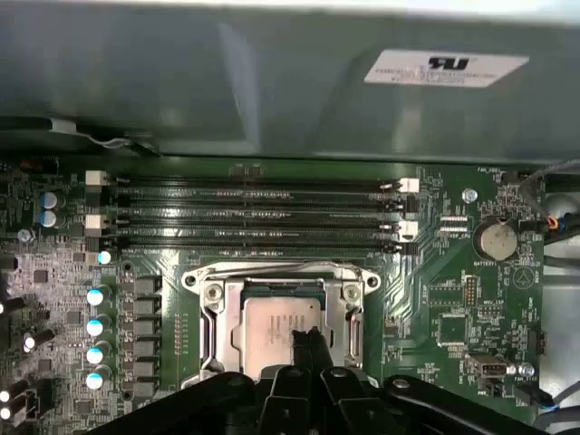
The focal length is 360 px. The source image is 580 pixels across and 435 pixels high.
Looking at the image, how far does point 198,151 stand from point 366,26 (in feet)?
0.440

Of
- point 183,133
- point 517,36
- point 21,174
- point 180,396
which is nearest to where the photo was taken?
point 517,36

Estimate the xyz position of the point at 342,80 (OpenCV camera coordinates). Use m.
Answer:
(0.013, -0.035, 0.087)

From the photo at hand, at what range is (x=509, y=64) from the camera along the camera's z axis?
7.5 cm

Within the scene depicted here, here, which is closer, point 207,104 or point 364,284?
point 207,104

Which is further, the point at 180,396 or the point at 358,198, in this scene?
the point at 358,198

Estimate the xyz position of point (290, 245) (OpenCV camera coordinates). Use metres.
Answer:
(0.001, 0.011, 0.187)

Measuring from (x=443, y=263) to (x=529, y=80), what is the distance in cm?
12.6

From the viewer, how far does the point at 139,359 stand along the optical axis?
7.15 inches

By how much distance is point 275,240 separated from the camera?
0.186 meters

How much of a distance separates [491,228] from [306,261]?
0.100 meters

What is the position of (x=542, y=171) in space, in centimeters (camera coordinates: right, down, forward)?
(12.0, -2.5, 16.8)

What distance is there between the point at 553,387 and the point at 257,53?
253 millimetres

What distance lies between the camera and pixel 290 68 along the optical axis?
82 millimetres

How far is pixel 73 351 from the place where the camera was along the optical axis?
183 mm

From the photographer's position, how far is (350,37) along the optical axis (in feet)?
0.219

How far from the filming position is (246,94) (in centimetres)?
10.2

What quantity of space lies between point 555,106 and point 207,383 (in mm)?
130

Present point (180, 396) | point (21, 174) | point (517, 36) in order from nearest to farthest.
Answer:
1. point (517, 36)
2. point (180, 396)
3. point (21, 174)

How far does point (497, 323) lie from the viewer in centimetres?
19.6

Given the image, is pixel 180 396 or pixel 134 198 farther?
pixel 134 198

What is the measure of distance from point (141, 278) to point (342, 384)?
11.6 cm

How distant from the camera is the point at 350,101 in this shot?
101 millimetres
